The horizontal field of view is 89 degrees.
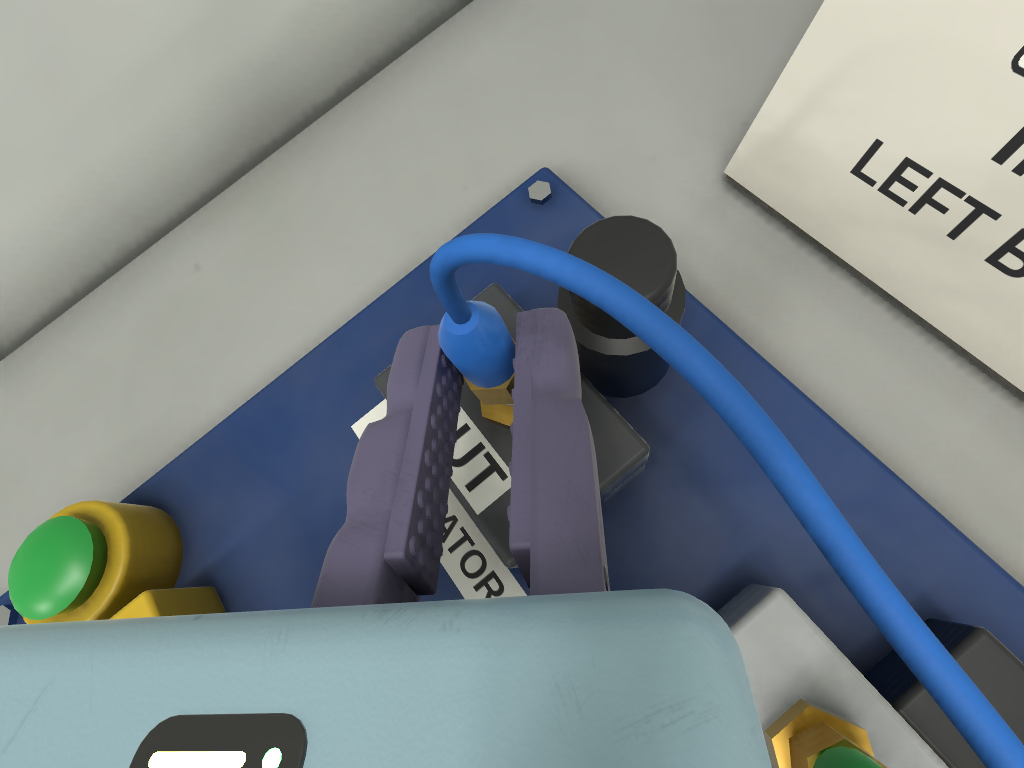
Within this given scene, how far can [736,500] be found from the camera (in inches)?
6.36

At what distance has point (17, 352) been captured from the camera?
257 millimetres

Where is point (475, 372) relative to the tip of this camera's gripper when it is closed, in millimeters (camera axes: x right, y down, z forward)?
(-9, 8, -12)

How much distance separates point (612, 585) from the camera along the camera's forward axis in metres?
0.161

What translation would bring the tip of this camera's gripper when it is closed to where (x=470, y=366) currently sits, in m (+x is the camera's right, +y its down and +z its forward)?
(-0.010, 0.007, -0.016)

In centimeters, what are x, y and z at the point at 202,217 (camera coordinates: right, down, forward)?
(-15.7, -8.4, 26.1)

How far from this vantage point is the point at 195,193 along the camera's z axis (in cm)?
26.9

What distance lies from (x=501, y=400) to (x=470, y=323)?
3.1 centimetres

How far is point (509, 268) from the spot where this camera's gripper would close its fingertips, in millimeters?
93

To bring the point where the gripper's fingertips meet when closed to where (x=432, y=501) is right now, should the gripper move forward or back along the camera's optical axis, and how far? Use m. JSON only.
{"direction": "back", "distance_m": 0.025}

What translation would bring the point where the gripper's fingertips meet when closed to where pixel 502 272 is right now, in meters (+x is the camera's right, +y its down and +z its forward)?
(-0.006, -0.034, 0.086)

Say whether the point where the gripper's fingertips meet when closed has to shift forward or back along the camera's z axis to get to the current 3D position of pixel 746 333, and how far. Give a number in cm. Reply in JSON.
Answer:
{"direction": "forward", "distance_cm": 6.9}

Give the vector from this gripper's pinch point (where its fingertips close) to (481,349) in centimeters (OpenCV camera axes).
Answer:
(-0.8, 0.4, -1.9)

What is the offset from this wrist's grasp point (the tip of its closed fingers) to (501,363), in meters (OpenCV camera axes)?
(-0.004, 0.006, -0.011)

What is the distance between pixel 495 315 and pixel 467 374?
15 millimetres

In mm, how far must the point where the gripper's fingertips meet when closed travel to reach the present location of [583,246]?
33

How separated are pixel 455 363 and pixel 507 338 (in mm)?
12

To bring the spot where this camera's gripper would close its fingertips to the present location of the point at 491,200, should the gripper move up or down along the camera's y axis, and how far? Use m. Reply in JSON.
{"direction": "up", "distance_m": 0.071}

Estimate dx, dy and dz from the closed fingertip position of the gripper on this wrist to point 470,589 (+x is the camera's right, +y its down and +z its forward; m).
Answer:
(-0.015, 0.077, 0.050)

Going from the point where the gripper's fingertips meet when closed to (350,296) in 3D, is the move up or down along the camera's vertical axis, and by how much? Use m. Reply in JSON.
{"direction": "up", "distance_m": 0.028}
